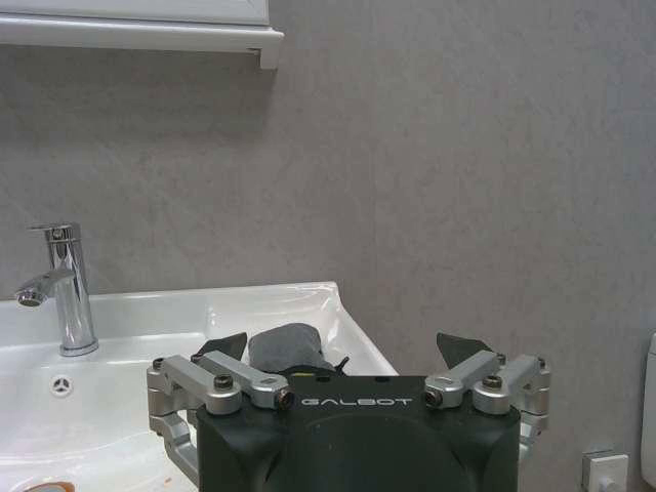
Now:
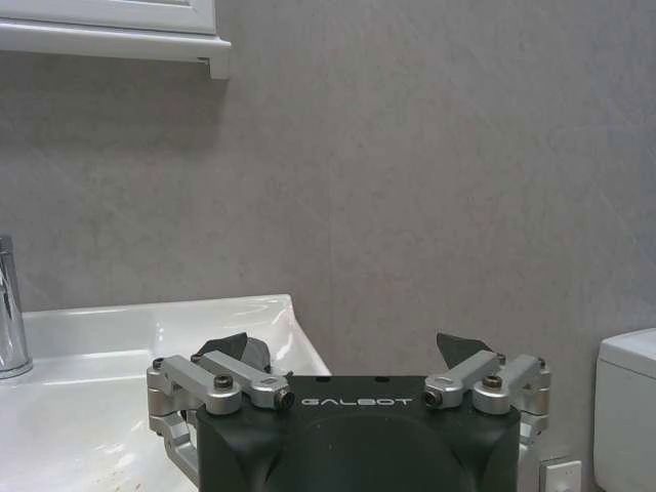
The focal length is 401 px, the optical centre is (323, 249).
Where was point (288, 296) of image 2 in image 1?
[334, 284]
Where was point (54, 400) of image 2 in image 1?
[121, 377]
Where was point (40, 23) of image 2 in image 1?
[105, 20]
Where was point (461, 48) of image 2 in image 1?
[512, 31]
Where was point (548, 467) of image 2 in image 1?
[593, 460]
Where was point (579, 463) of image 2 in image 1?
[625, 457]
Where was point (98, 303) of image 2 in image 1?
[155, 288]
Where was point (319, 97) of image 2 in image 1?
[366, 85]
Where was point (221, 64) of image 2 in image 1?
[273, 54]
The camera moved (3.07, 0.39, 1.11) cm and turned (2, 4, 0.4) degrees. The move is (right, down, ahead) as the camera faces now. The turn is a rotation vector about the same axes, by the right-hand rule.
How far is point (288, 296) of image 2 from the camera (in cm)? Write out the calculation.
Match in image 1: (334, 284)
Lens distortion: small
Without the rotation = (334, 284) rotated by (-2, -4, -0.4) degrees = (306, 298)
Shift in x = 306 - 288 = 18 px
Pixels from centre = 306 - 323 = -17 px
Depth = (focal length * move right - pixels from centre * move ahead) / shift = (401 * 3.07 - (-17) * 1.11) / 18 = (1231.07 - (-18.87)) / 18 = 1249.94 / 18 = 69.4 cm
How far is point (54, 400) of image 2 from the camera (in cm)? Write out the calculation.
Match in image 1: (121, 377)
Lens distortion: small
Without the rotation = (121, 377) rotated by (-2, -4, -0.4) degrees = (83, 400)
Shift in x = 83 - 54 = 29 px
Pixels from centre = 83 - 323 = -240 px
Depth = (focal length * move right - pixels from centre * move ahead) / shift = (401 * 3.07 - (-240) * 1.11) / 29 = (1231.07 - (-266.4)) / 29 = 1497.47 / 29 = 51.6 cm
